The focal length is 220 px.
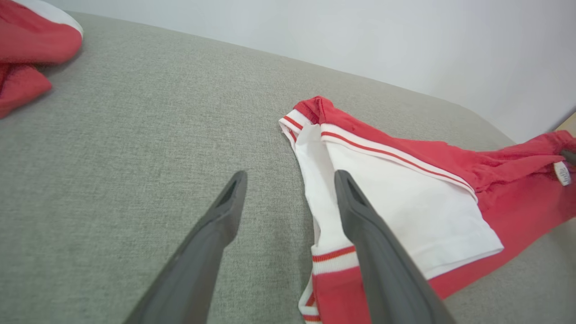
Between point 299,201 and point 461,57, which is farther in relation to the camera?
point 461,57

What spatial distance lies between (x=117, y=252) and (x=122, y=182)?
0.139ft

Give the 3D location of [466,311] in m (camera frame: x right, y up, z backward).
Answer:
(0.134, -0.114, -0.152)

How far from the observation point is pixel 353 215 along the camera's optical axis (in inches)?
3.15

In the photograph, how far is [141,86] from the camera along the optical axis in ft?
0.647

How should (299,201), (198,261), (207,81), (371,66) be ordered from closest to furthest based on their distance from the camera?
(198,261), (299,201), (207,81), (371,66)

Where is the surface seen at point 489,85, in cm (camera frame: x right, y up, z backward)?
(73.2, 25.1, -74.9)

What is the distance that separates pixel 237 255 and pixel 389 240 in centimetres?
9.3

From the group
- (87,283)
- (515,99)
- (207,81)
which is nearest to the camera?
(87,283)

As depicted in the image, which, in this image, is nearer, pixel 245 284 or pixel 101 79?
pixel 245 284

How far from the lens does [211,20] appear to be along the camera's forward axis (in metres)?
0.497

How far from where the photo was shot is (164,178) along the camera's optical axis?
0.476 feet

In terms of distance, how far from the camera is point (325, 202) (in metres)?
0.160

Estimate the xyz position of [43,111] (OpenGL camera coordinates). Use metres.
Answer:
(-0.171, 0.031, -0.148)

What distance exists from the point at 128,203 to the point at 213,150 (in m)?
0.065

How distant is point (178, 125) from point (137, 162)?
4.4cm

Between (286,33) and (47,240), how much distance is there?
1.893 feet

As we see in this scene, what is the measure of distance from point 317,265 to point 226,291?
2.10 inches

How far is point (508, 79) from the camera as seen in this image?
742 mm

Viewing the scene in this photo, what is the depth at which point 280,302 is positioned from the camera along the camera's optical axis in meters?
0.122

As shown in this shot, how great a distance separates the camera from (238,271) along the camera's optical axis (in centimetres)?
12.6

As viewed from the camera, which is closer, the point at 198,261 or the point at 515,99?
the point at 198,261

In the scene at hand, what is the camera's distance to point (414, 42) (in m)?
0.621
